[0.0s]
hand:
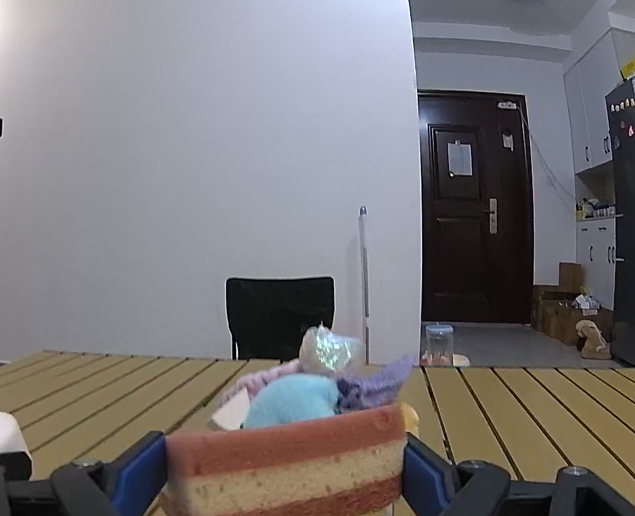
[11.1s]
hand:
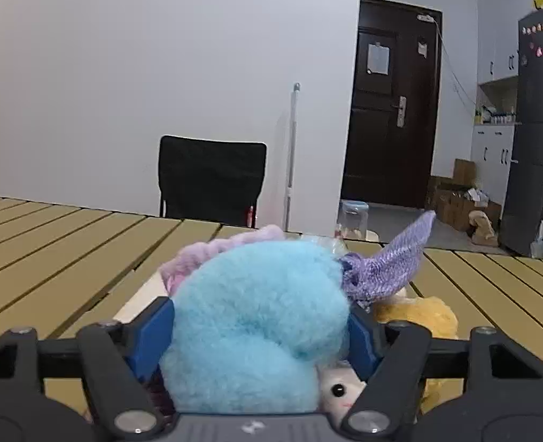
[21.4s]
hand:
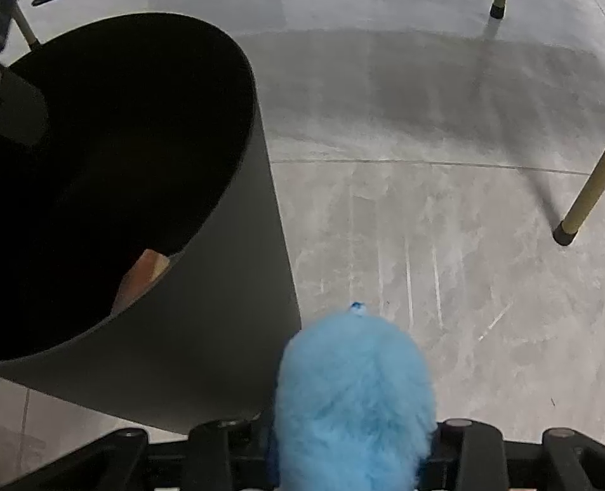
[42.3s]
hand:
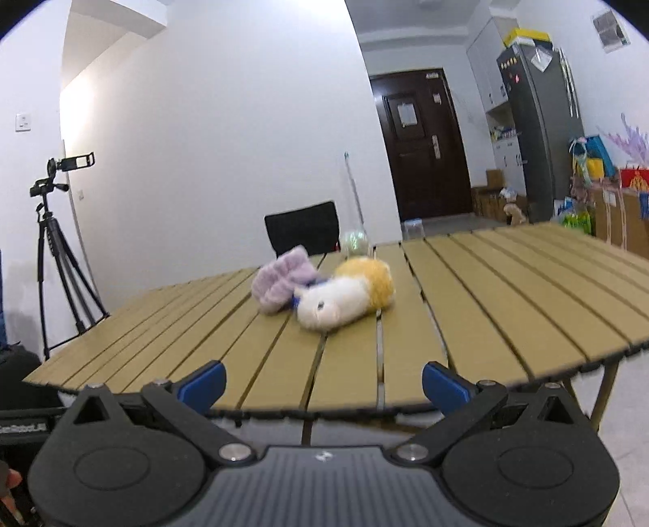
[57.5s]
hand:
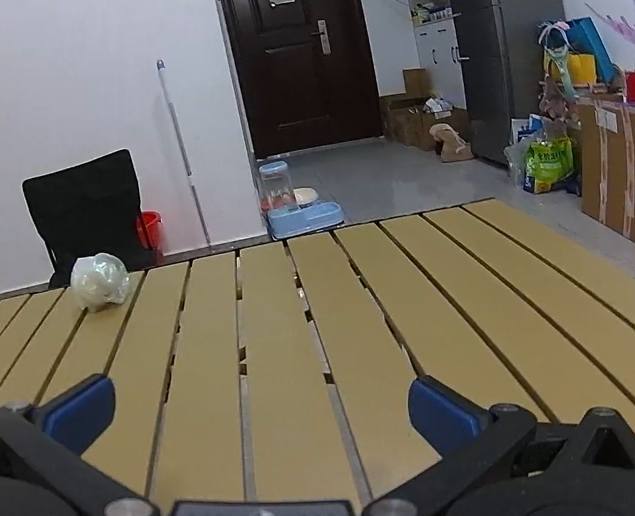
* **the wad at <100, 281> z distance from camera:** 0.43 metres
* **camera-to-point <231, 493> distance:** 0.22 metres
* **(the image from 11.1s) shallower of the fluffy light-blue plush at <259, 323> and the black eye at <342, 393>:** the fluffy light-blue plush
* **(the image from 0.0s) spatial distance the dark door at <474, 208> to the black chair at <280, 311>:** 3.13 metres
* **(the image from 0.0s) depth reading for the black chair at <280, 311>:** 1.51 metres
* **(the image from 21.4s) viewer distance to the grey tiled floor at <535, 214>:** 0.48 metres
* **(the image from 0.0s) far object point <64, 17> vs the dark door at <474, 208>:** the dark door at <474, 208>
